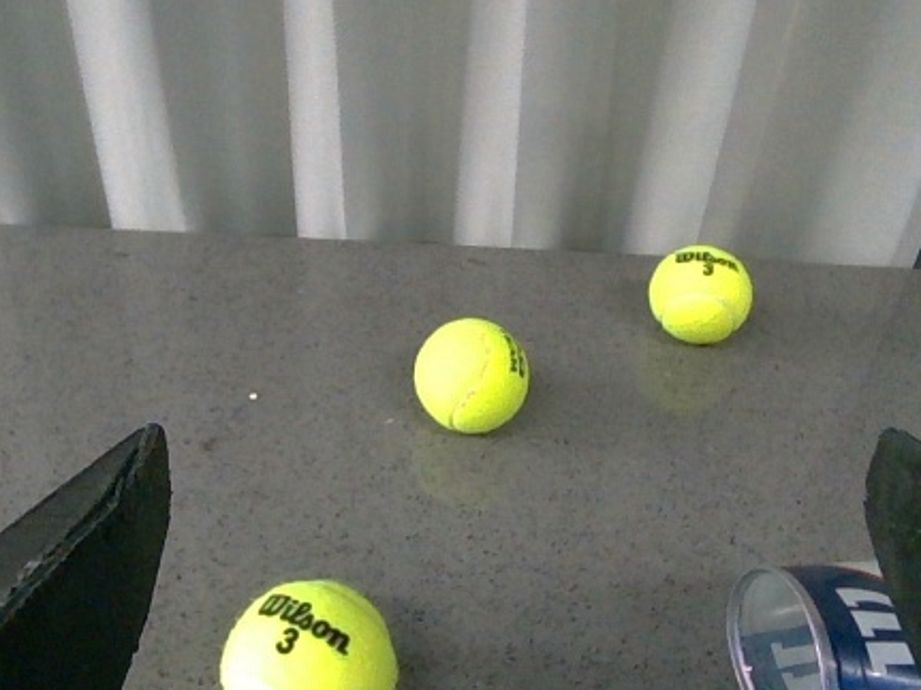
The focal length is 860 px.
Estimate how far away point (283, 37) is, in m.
0.63
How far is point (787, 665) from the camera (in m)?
0.35
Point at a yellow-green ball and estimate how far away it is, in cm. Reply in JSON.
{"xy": [308, 665], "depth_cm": 31.0}
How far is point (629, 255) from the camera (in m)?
0.72
